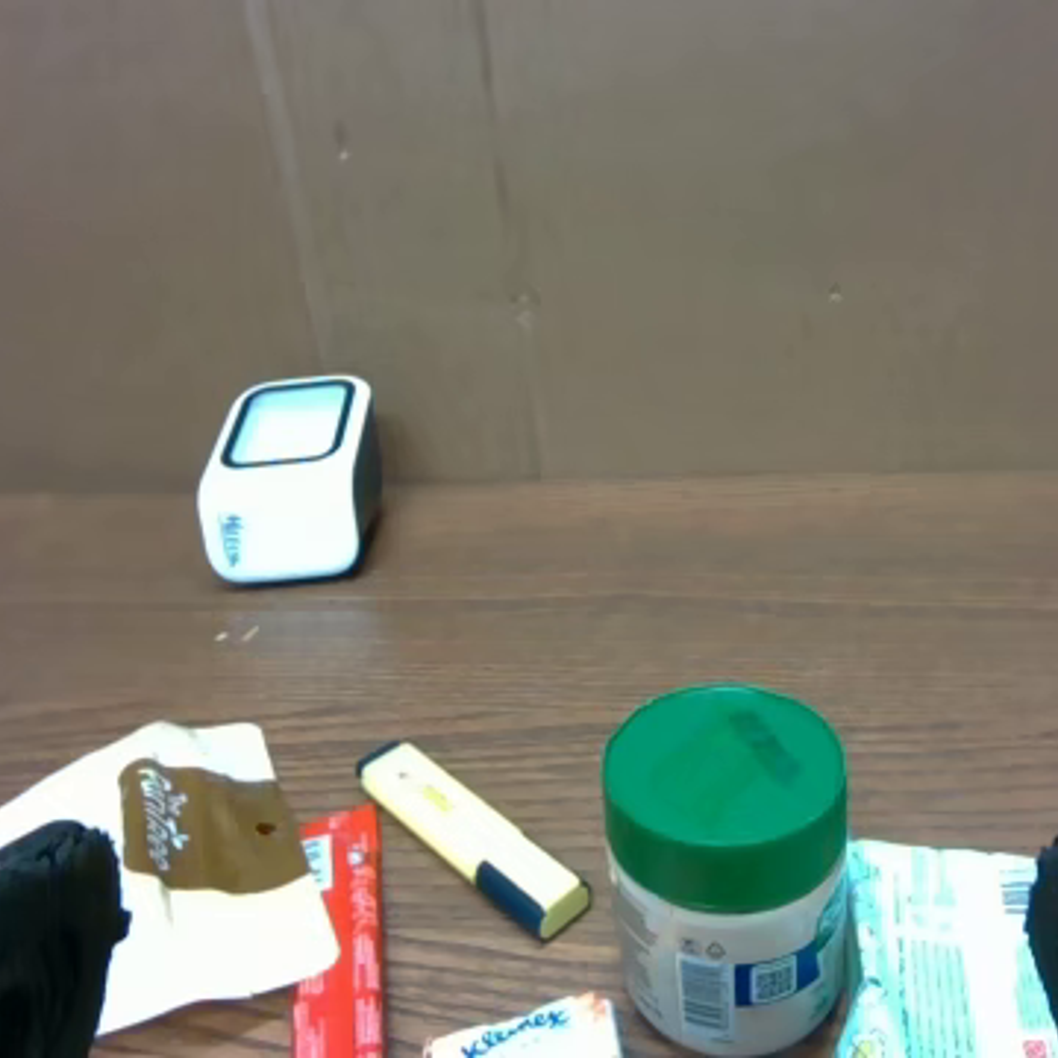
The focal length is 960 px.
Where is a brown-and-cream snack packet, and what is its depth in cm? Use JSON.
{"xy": [180, 792], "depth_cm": 35.3}
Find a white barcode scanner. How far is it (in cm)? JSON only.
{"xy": [289, 480], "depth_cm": 53.2}
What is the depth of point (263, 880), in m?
0.329
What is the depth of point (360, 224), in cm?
60.6
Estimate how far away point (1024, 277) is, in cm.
54.3
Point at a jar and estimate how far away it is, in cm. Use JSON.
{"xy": [721, 765], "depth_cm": 25.1}
